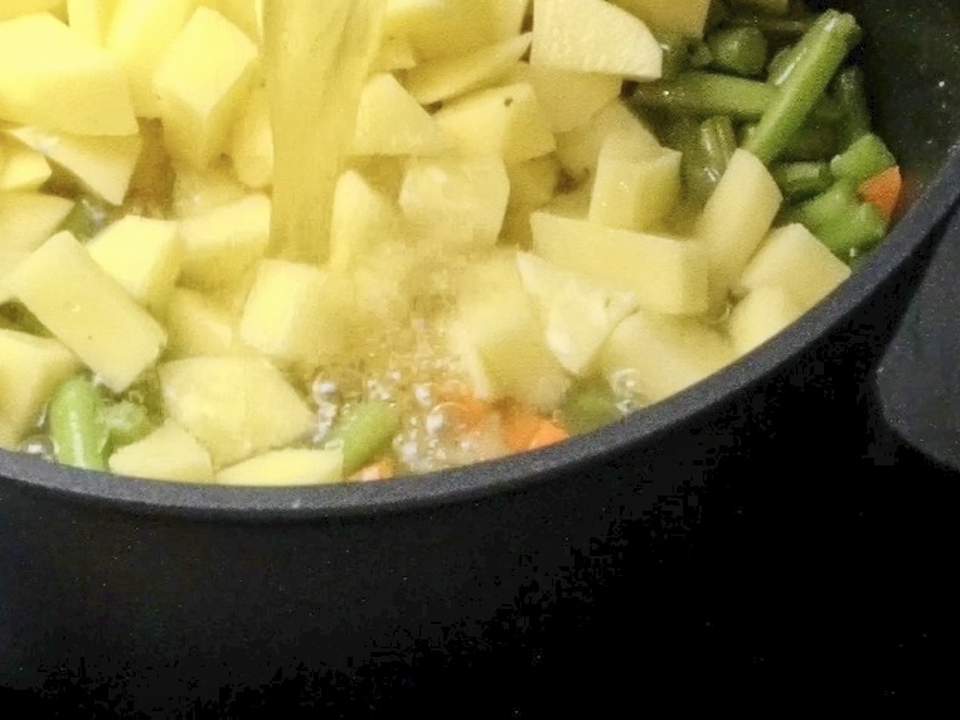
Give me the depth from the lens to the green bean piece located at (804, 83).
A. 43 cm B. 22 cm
A. 43 cm
